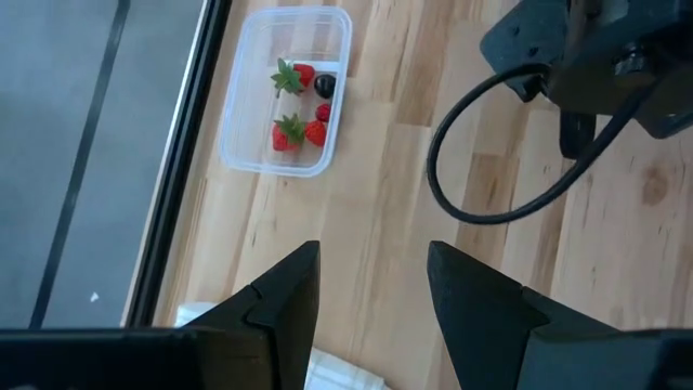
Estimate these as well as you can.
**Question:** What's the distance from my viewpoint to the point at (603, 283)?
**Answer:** Around 29.7 centimetres.

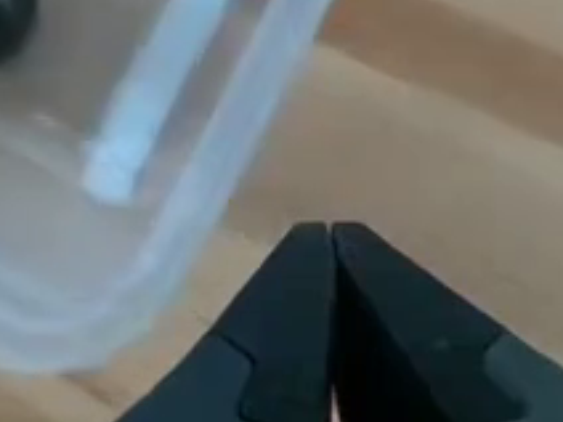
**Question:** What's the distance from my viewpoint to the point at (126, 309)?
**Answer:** Around 19.0 centimetres.

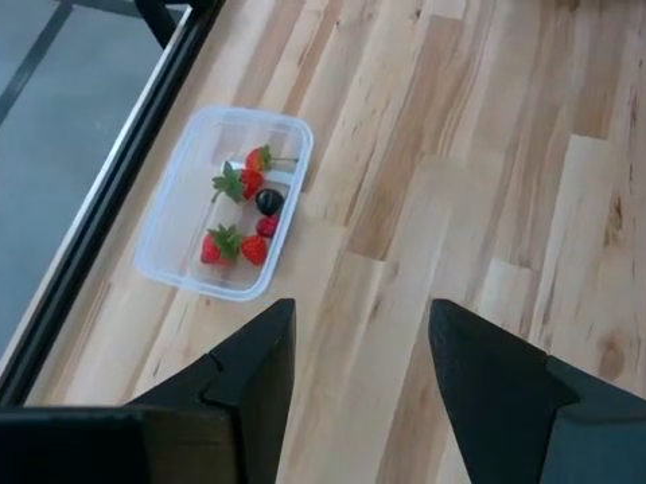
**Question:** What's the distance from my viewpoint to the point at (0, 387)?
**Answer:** Around 38.4 centimetres.

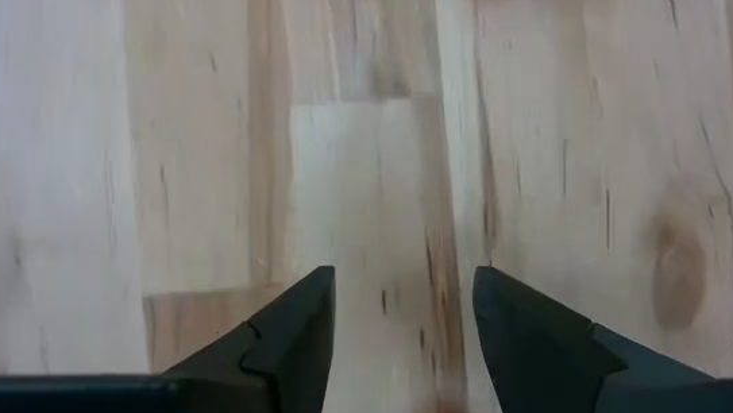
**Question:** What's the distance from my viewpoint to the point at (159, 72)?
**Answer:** Around 12.4 centimetres.

